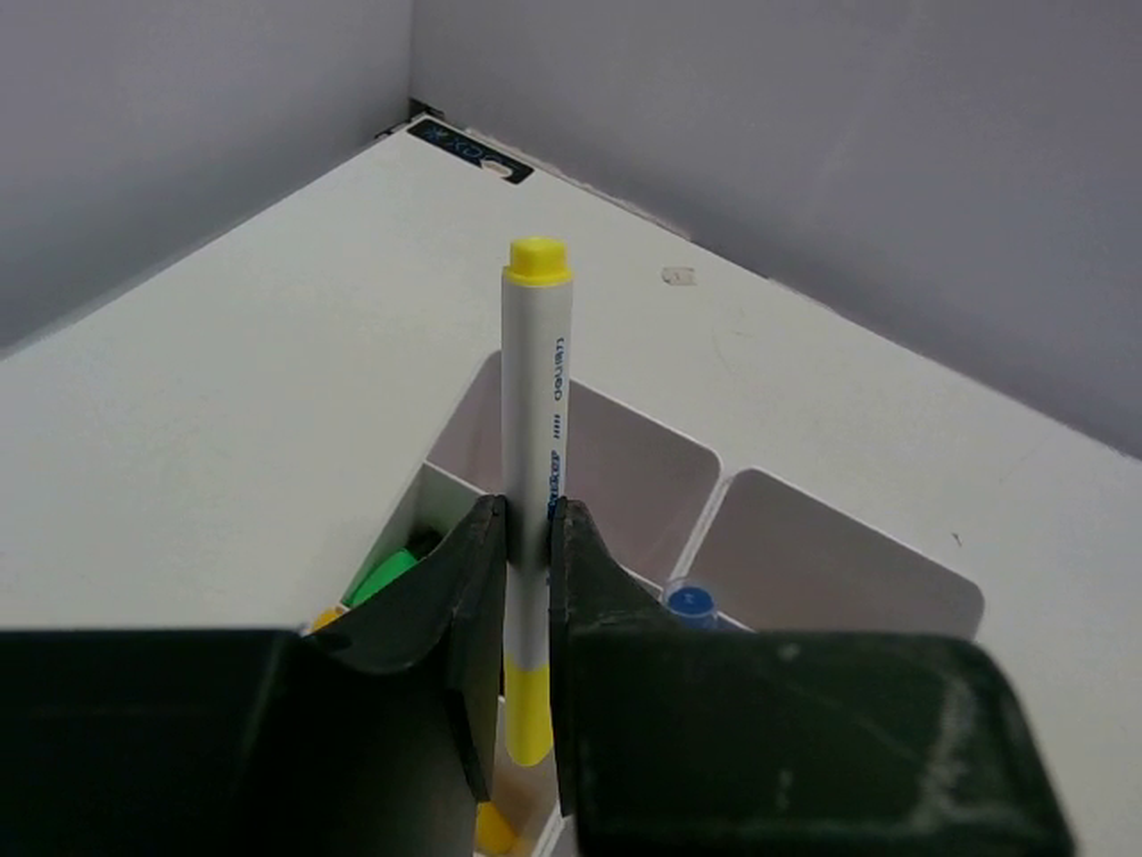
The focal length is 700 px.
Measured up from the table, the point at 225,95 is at 5.4 cm.
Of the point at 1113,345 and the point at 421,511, the point at 421,511 is higher.
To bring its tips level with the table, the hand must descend 18.9 cm.
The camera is 31.4 cm above the table.
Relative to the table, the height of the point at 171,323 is 0.0 cm.
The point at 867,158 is 10.2 cm above the table.
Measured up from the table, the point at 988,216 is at 10.0 cm.
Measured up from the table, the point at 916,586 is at 12.4 cm.
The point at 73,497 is 0.0 cm above the table.
